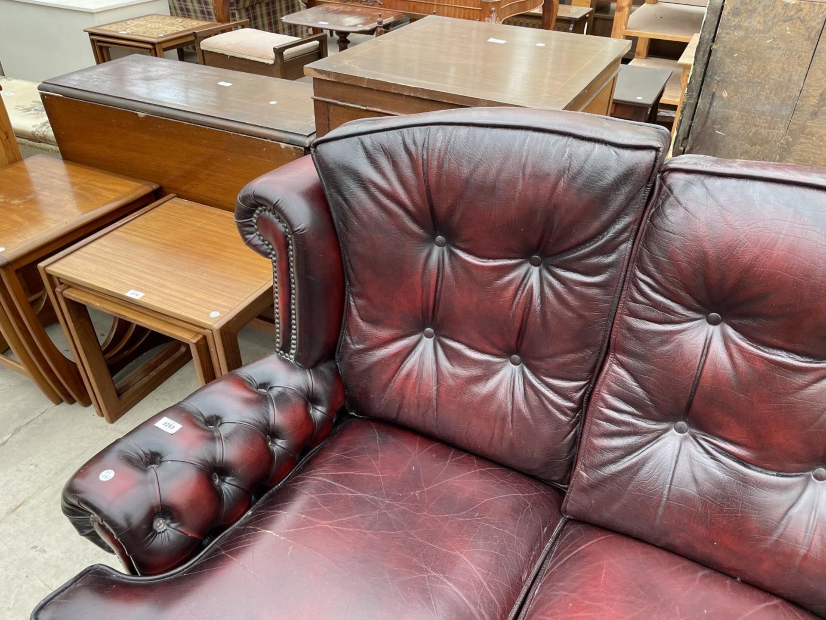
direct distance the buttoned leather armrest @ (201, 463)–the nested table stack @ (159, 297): 1.7 ft
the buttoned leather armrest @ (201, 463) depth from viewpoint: 4.2 ft
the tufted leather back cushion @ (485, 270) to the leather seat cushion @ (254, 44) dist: 7.1 ft
